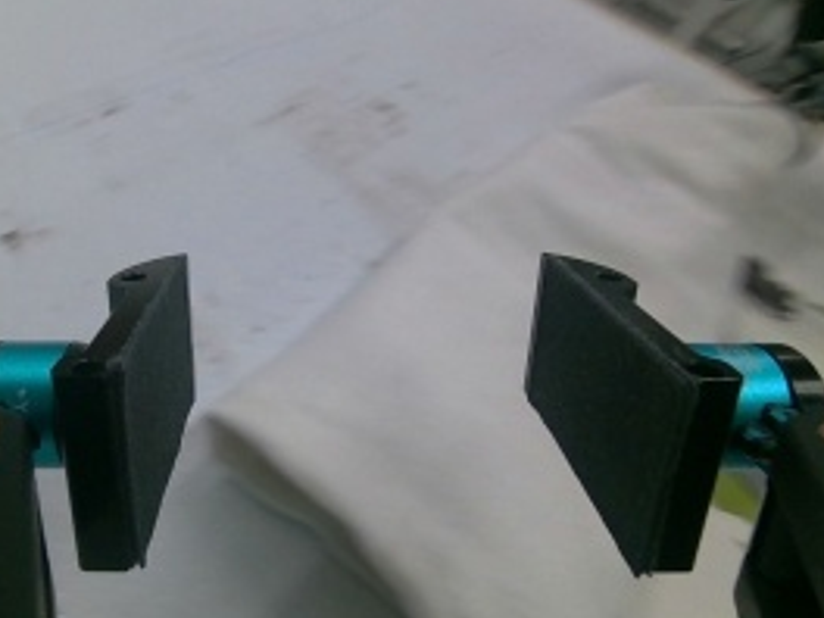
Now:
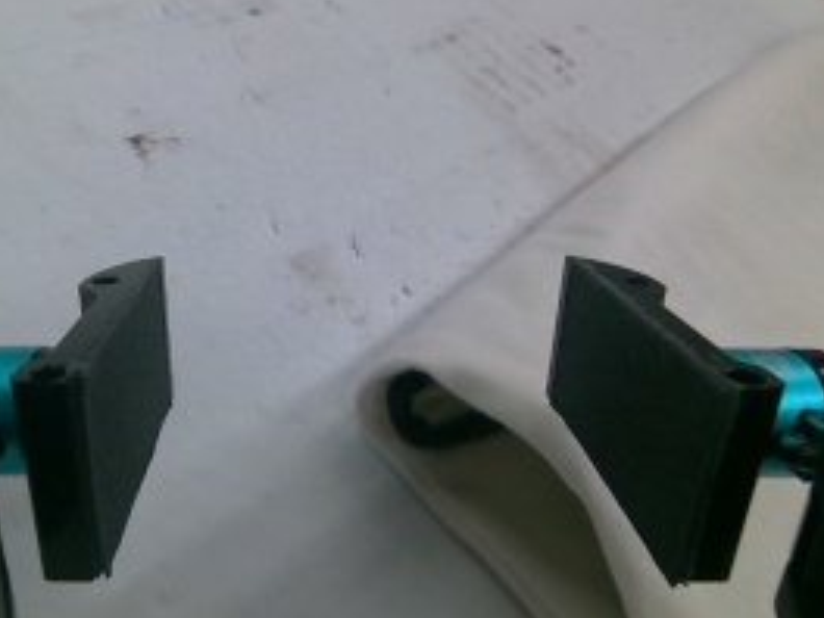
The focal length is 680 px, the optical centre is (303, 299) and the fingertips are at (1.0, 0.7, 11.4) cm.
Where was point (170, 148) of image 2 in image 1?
[39, 239]
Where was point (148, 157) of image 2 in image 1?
[19, 250]
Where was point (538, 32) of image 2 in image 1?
[369, 93]
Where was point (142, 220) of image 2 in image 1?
[16, 303]
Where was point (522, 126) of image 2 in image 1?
[357, 176]
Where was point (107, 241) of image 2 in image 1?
out of view
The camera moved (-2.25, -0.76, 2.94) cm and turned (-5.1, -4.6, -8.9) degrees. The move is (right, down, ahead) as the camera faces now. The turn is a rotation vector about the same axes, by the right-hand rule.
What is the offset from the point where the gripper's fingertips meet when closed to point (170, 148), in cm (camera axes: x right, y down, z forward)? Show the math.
In image 1: (39, 239)
Lens distortion: small
With the camera's turn undone = (39, 239) rotated by (5.1, 4.6, 8.9) degrees = (113, 144)
Parallax in x = 113 - 170 = -57 px
Pixels from centre = 113 - 303 = -190 px
Depth = (focal length · move right - pixels from centre · move ahead) / parallax = (680 · (-2.25) - (-190) · 2.94) / (-57) = (-1530 - (-558.6)) / (-57) = -971.4 / (-57) = 17.0 cm
Right of the camera = (x - centre x) · depth / focal length = (170 - 303) · 17.0 / 680 = -3.3 cm
Down from the camera = (y - centre y) · depth / focal length = (148 - 299) · 17.0 / 680 = -3.8 cm
From the fingertips = (right, down, depth) - fingertips = (-3.3, -3.8, 17.0) - (1.0, 0.7, 11.4) = (-4.3, -4.5, 5.6) cm
Would the fingertips close on that exact spot? no
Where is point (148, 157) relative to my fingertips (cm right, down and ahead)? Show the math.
In image 1: (19, 250)
Lens distortion: small
With the camera's turn undone = (19, 250) rotated by (5.1, 4.6, 8.9) degrees = (93, 152)
Parallax in x = 93 - 148 = -55 px
Pixels from centre = 93 - 303 = -210 px
Depth = (focal length · move right - pixels from centre · move ahead) / parallax = (680 · (-2.25) - (-210) · 2.94) / (-55) = (-1530 - (-617.4)) / (-55) = -912.6 / (-55) = 16.6 cm
Right of the camera = (x - centre x) · depth / focal length = (148 - 303) · 16.6 / 680 = -3.8 cm
Down from the camera = (y - centre y) · depth / focal length = (157 - 299) · 16.6 / 680 = -3.5 cm
From the fingertips = (right, down, depth) - fingertips = (-3.8, -3.5, 16.6) - (1.0, 0.7, 11.4) = (-4.8, -4.2, 5.2) cm
Would the fingertips close on that exact spot? no
